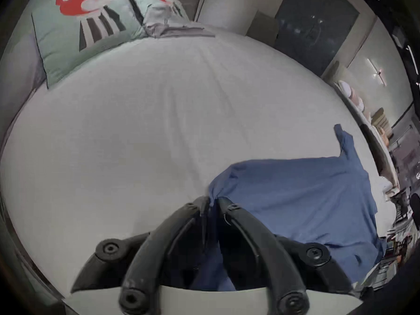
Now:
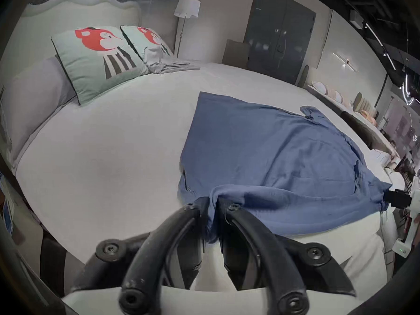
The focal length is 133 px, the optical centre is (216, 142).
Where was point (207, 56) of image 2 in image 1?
[230, 24]
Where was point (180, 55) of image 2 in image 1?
[199, 20]
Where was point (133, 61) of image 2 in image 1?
[122, 22]
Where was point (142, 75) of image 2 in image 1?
[135, 39]
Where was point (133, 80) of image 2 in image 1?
[120, 48]
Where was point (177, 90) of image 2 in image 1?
[166, 67]
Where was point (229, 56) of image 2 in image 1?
[256, 29]
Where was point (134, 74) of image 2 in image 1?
[121, 39]
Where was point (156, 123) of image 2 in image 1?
[104, 140]
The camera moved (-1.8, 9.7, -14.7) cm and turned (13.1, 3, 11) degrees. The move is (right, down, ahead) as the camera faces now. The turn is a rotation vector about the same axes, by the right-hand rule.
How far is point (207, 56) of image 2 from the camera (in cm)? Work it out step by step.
Same point in image 1: (230, 24)
Lens distortion: too large to triangulate
Depth by eye ≈ 237.4 cm
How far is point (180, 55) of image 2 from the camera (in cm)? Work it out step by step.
Same point in image 1: (199, 20)
Lens distortion: too large to triangulate
Depth by eye ≈ 234.0 cm
